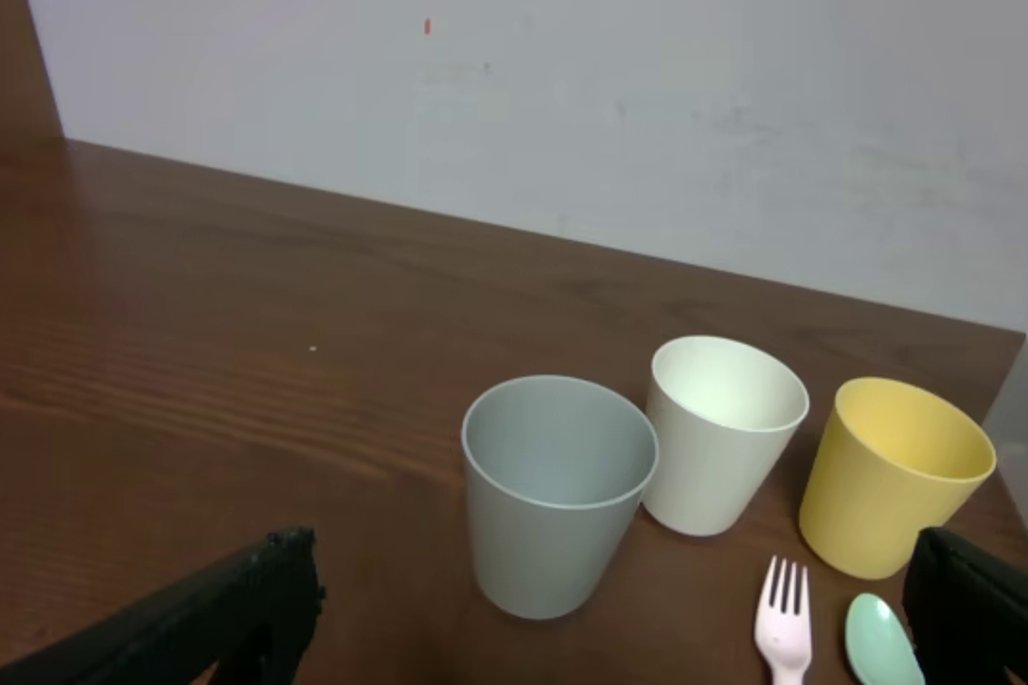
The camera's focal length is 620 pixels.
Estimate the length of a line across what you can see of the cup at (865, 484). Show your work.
Real size ≈ 10.3 cm
Edges: (810, 545), (944, 399)
Apparent size = √((944 − 810)² + (545 − 399)²) = 198 px
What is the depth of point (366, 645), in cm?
24.1
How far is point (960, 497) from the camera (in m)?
0.28
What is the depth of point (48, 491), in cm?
27.1
